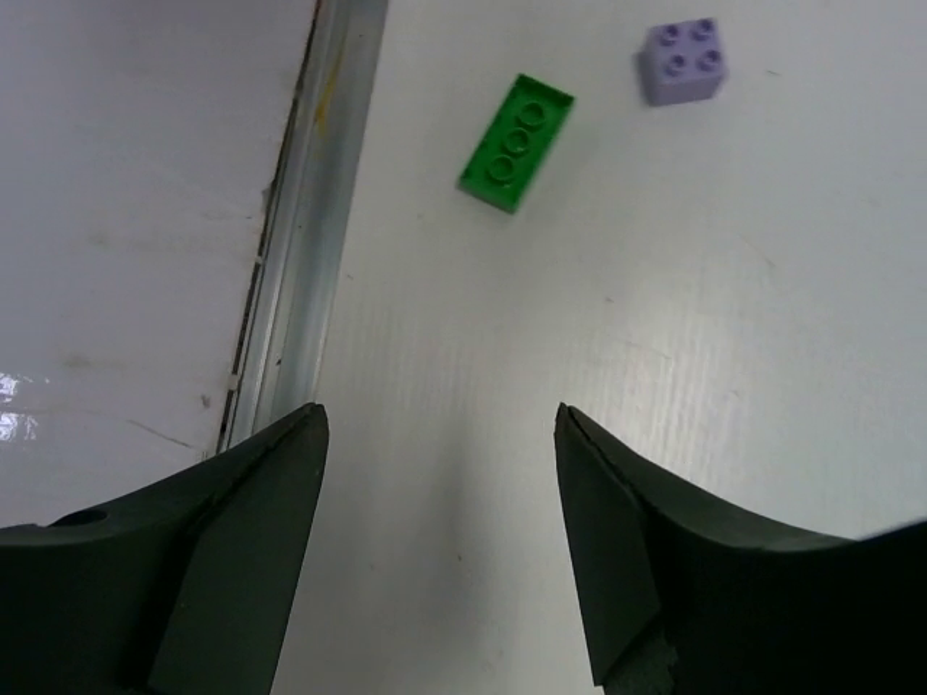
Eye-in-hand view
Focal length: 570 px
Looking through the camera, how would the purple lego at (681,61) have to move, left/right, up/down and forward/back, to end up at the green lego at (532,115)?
6.9 cm to the left; 1.9 cm down; 1.5 cm forward
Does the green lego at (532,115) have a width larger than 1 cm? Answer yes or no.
yes
